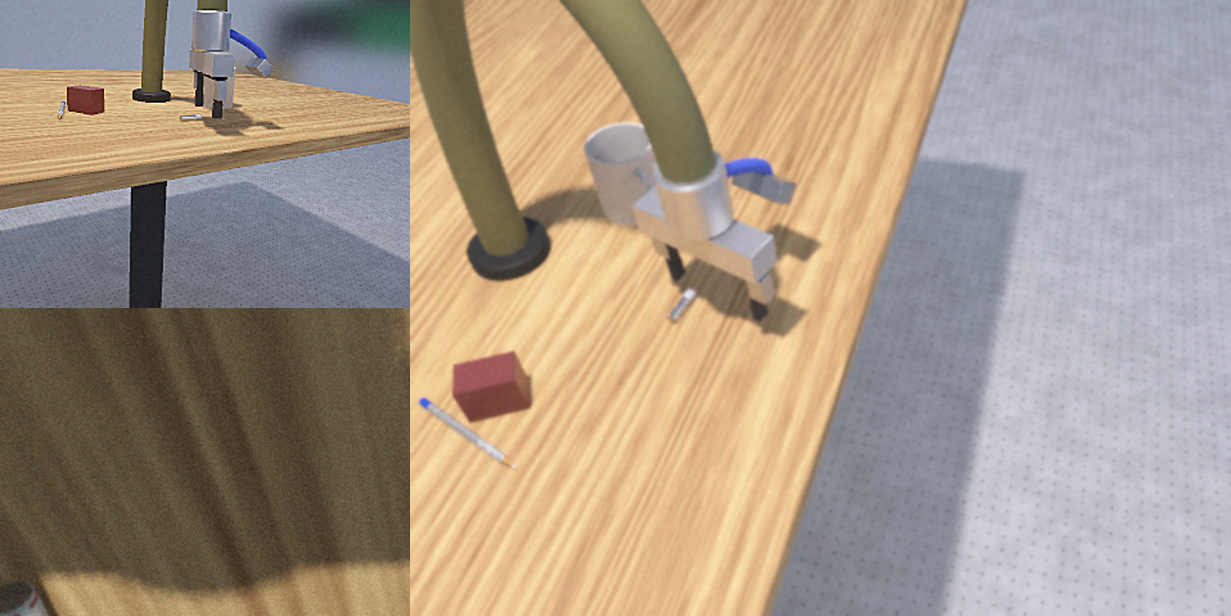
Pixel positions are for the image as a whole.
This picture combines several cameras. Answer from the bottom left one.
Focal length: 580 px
1. Quick one: depth of pixel (x=162, y=346)? (in inches) Return JSON.
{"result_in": 3.9}
2. How far into the scene is pixel (x=74, y=388), counting from the camera? (in inches) Return JSON.
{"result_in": 4.0}
3. Along the viewing direction, how far away is pixel (x=44, y=464)? (in inches) Return JSON.
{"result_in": 4.3}
4. How far away from the viewer does pixel (x=316, y=397) sit? (in inches) Return JSON.
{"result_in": 4.1}
5. How much distance separates the camera from pixel (x=105, y=319)? (in inches) Return JSON.
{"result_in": 3.8}
